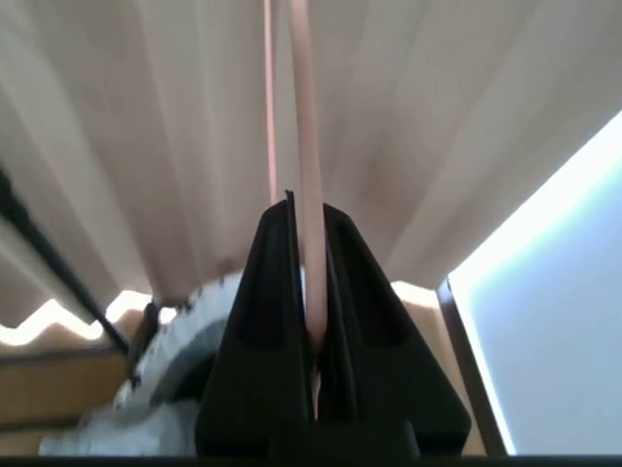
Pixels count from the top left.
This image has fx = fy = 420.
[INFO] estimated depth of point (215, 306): 71 cm.
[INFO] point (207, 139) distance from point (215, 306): 29 cm.
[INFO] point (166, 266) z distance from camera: 88 cm.
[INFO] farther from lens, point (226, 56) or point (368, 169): Point (368, 169).
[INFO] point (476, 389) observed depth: 111 cm.
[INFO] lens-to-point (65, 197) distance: 65 cm.
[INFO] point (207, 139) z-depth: 58 cm.
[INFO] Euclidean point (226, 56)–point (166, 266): 54 cm.
